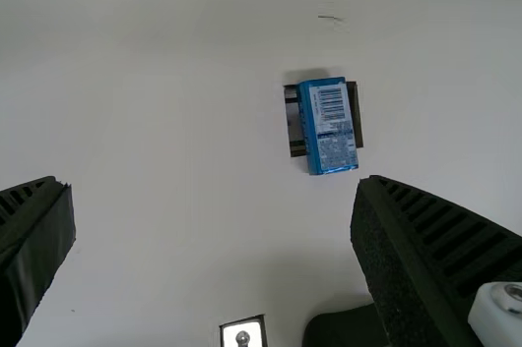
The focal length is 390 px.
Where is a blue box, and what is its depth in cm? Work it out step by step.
Position in the image: (323, 99)
Endpoints: (320, 80), (334, 171)
Apparent size = sqrt((334 - 320)^2 + (171 - 80)^2) = 92 px
Physical size: about 7.4 cm
Distance = focal length * physical size / apparent size = 390 * 7.4 / 92 = 31.4 cm
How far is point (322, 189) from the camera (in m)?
0.33
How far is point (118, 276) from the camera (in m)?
0.28
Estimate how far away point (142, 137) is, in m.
0.29
